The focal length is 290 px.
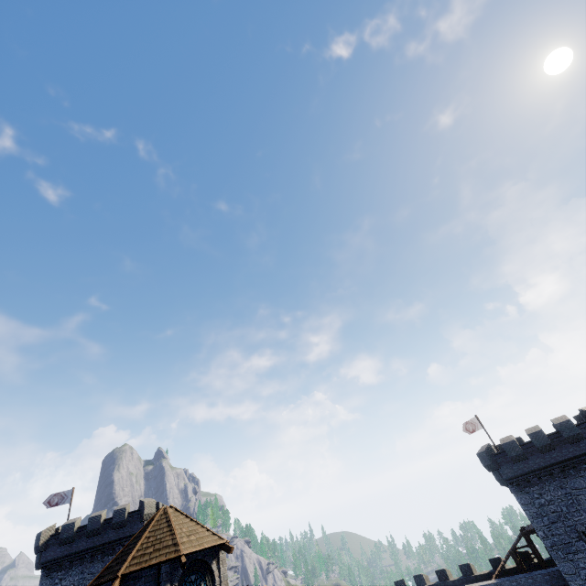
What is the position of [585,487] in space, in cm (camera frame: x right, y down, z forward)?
(2588, 1721, 2592)

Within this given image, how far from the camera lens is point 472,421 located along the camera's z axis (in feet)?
123

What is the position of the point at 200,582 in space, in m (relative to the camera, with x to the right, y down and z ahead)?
(-4.20, 13.10, 13.24)

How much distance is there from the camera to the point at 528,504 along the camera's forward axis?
2770cm

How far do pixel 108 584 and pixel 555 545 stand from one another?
3510 cm

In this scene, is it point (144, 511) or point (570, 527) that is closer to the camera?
point (570, 527)

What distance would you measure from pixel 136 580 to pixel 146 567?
573 mm

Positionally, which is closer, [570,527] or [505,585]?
[570,527]

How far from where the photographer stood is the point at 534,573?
28.1 meters

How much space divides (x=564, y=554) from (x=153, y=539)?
112 feet

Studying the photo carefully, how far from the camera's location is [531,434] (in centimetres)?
2856

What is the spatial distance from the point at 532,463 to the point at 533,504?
11.7 feet

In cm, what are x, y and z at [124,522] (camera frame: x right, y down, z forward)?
(-1868, 2537, 3241)

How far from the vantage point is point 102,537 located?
104 ft

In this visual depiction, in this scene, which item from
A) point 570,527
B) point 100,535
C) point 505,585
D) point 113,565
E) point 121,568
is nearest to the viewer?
point 121,568

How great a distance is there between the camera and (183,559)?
12320 millimetres

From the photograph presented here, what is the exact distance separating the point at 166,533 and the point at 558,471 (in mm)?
33930

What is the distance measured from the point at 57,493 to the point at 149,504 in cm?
1175

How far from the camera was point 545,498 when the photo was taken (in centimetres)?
2717

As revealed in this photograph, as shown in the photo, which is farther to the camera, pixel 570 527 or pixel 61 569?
pixel 61 569

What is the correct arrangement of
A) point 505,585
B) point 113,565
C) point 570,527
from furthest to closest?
1. point 505,585
2. point 570,527
3. point 113,565

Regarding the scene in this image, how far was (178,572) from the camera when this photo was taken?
12.6 metres

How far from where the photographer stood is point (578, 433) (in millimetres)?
26688
